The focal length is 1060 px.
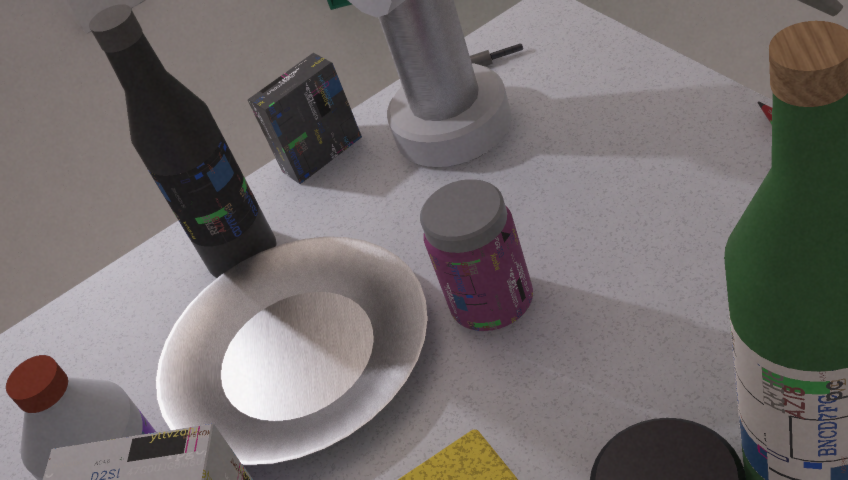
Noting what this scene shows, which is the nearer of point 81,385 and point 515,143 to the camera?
point 81,385

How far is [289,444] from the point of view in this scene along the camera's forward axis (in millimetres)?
691

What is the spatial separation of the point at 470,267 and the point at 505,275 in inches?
1.12

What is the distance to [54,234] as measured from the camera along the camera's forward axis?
2.087 m

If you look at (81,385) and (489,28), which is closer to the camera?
(81,385)

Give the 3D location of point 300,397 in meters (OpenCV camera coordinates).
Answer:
(-0.085, 0.109, 0.730)

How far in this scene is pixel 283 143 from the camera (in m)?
0.866

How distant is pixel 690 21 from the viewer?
202.5 cm

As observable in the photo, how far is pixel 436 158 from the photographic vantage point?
85.3cm

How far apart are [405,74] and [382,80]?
134.4cm

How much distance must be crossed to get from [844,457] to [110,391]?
1.312 ft

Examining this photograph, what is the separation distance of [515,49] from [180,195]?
33.6 cm

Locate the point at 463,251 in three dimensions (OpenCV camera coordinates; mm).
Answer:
(25, 7, 672)

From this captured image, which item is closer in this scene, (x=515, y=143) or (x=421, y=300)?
(x=421, y=300)

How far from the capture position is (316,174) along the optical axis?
0.901 meters

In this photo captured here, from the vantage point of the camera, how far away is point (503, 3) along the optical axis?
223.5cm

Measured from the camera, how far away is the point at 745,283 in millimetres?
461
